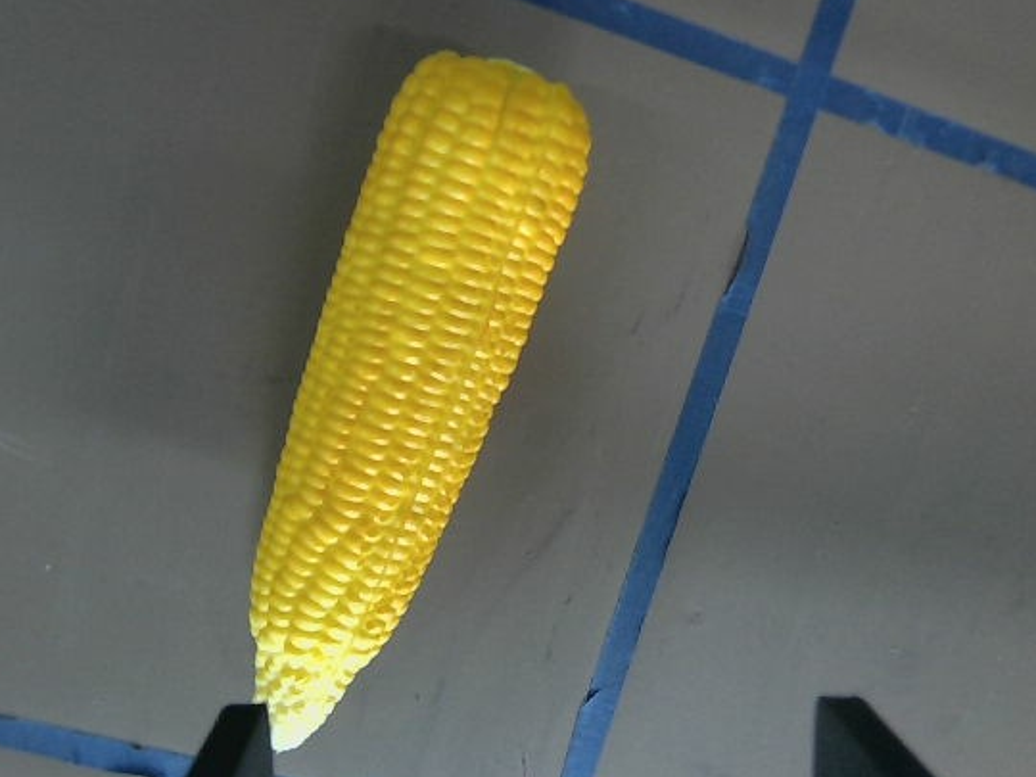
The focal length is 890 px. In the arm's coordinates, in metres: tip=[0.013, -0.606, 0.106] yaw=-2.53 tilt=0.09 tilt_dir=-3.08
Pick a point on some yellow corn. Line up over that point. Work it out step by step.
Yellow corn: pixel (474, 177)
Going straight down, the gripper lands at: (482, 547)
Offset right in the image ≈ -0.006 m
Offset up in the image ≈ 0.102 m
Image right, in the arm's axes = (cos(yaw), sin(yaw)) = (cos(-2.53), sin(-2.53)) = (-0.819, -0.574)
Image up, in the arm's axes = (-sin(yaw), cos(yaw)) = (0.574, -0.819)
Move = offset right × image right + offset up × image up = -0.006 × (-0.819, -0.574) + 0.102 × (0.574, -0.819) = (0.063, -0.080) m
New position = tip + move = (0.013, -0.606) + (0.063, -0.080) = (0.076, -0.686) m
Length of the move = √(0.063² + (-0.080)²) = 0.102 m
Lined up already (within 0.02 m)? 0.102 ≥ 0.02, so no
